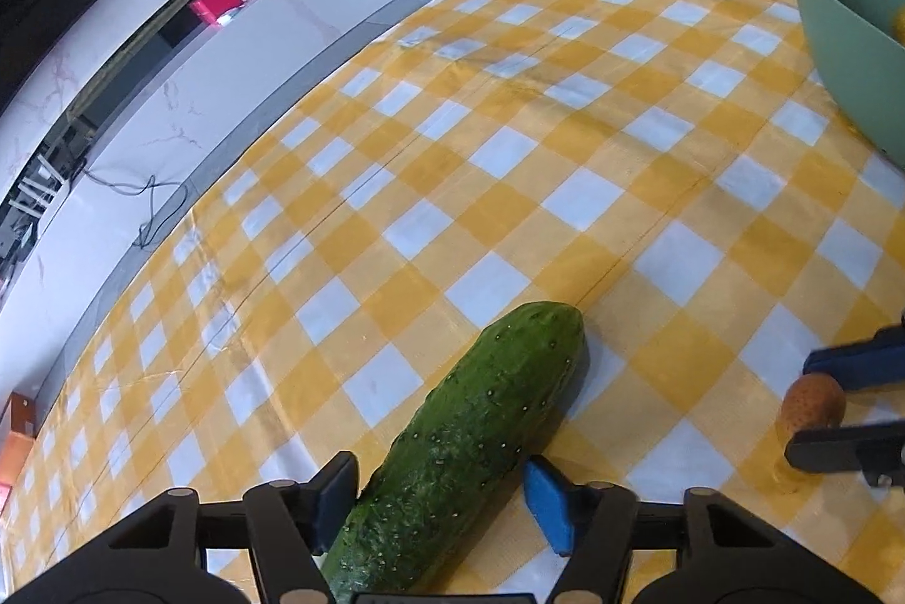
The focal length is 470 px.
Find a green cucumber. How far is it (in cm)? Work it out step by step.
Position in the image: (477, 425)
Edges: (409, 423), (496, 486)
Apparent size = √((496 − 409)² + (486 − 423)²) = 107 px
Real size ≈ 3.5 cm
Depth = focal length × real size / apparent size = 470 × 3.5 / 107 = 15.4 cm
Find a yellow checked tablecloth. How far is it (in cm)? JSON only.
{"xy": [503, 200], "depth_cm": 21.8}
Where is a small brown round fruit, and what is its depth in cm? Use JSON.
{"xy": [812, 404], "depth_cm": 11.5}
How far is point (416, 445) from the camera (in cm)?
14.5
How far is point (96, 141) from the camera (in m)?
1.133
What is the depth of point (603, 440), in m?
0.160
